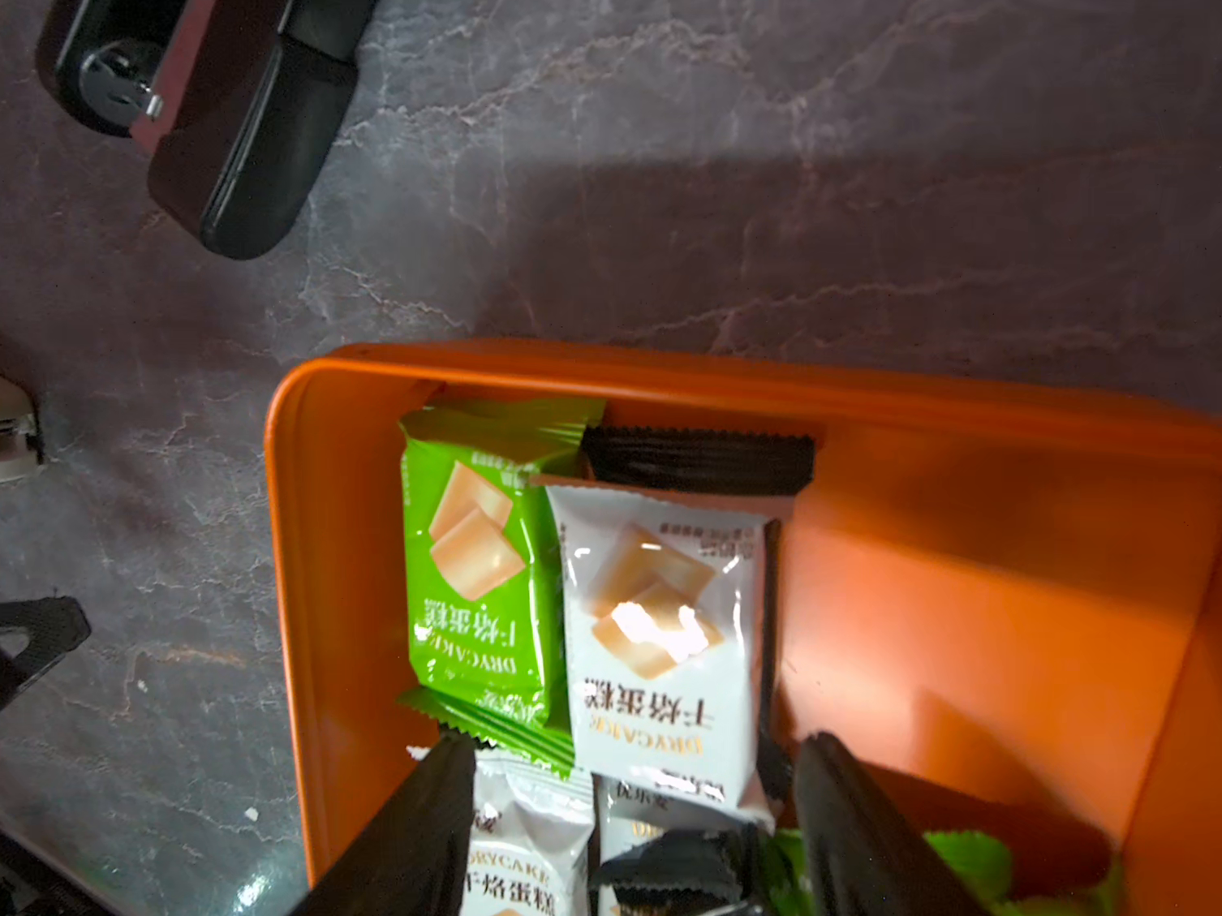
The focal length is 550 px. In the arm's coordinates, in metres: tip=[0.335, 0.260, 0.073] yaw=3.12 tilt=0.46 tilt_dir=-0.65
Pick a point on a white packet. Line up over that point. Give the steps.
White packet: at (661, 625)
Spot straight below the gripper: (679, 682)
Gap right in the picture ≈ -0.003 m
Gap up in the picture ≈ 0.012 m
Picture right, in the arm's axes = (cos(yaw), sin(yaw)) = (cos(3.12), sin(3.12)) = (-1.000, 0.022)
Picture up, in the arm's axes = (-sin(yaw), cos(yaw)) = (-0.022, -1.000)
Move = gap right * picture right + gap up * picture up = -0.003 * (-1.000, 0.022) + 0.012 * (-0.022, -1.000) = (0.003, -0.012) m
Target = tip + move = (0.335, 0.260) + (0.003, -0.012) = (0.338, 0.248) m
Distance to move = sqrt(0.003^2 + (-0.012)^2) = 0.012 m
Lined up before the move (within 0.02 m)? 0.012 < 0.02, so yes
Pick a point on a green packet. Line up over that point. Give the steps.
Green packet: at (478, 563)
Spot straight below the gripper: (679, 682)
Gap right in the picture ≈ -0.050 m
Gap up in the picture ≈ 0.018 m
Picture right, in the arm's axes = (cos(yaw), sin(yaw)) = (cos(3.12), sin(3.12)) = (-1.000, 0.022)
Picture up, in the arm's axes = (-sin(yaw), cos(yaw)) = (-0.022, -1.000)
Move = gap right * picture right + gap up * picture up = -0.050 * (-1.000, 0.022) + 0.018 * (-0.022, -1.000) = (0.050, -0.019) m
Target = tip + move = (0.335, 0.260) + (0.050, -0.019) = (0.385, 0.241) m
Distance to move = sqrt(0.050^2 + (-0.019)^2) = 0.053 m
Lined up before the move (within 0.02 m)? 0.053 >= 0.02, so no
